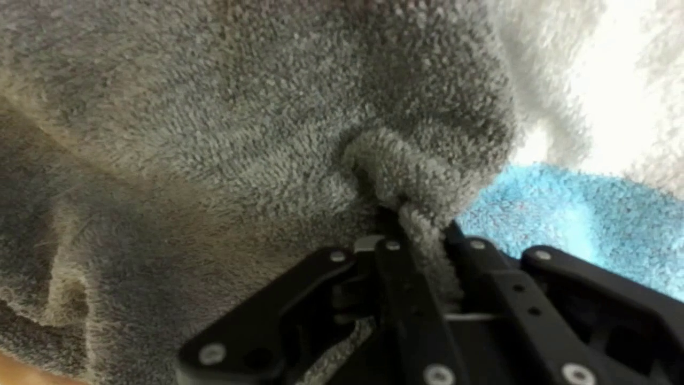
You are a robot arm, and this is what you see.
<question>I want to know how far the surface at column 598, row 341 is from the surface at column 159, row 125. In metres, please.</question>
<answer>0.173 metres.</answer>
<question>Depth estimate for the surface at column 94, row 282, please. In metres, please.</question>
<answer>0.176 metres.</answer>
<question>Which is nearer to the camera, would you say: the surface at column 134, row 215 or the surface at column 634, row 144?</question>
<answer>The surface at column 634, row 144.</answer>
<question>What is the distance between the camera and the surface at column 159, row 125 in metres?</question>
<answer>0.167 metres.</answer>
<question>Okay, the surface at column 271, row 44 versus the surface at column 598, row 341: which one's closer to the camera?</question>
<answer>The surface at column 598, row 341.</answer>
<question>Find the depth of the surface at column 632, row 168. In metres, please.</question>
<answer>0.164 metres.</answer>
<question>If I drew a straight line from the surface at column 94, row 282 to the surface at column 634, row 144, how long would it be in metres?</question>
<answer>0.237 metres.</answer>
